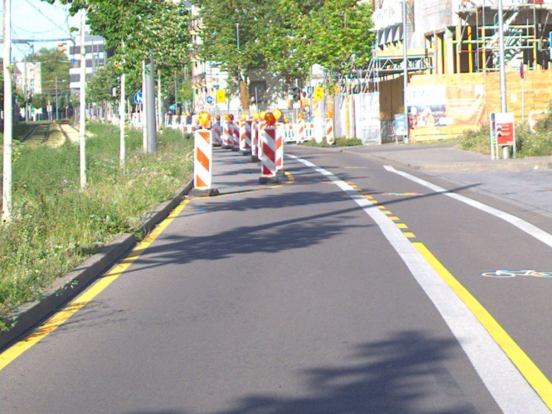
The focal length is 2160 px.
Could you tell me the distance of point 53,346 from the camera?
14.2 meters

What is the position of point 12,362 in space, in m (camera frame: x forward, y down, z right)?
(13.24, 0.94, -1.60)

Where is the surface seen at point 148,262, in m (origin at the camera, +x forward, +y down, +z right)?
(21.87, 0.55, -1.29)

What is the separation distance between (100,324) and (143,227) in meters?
9.85

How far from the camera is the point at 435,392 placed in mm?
11867

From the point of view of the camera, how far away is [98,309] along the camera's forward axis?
16825mm

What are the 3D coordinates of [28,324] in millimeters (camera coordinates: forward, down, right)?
(14648, 782, -1664)

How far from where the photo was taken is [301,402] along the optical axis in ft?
37.2

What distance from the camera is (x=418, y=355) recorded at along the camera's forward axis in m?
13.6

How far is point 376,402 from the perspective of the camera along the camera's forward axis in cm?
1136

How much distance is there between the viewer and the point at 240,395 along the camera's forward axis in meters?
11.6

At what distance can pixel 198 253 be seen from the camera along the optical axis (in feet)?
75.6

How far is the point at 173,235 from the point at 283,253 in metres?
3.40

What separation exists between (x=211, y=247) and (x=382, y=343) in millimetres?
9969

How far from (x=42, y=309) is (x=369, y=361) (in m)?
3.18

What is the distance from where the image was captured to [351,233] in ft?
86.9

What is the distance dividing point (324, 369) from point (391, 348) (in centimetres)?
123
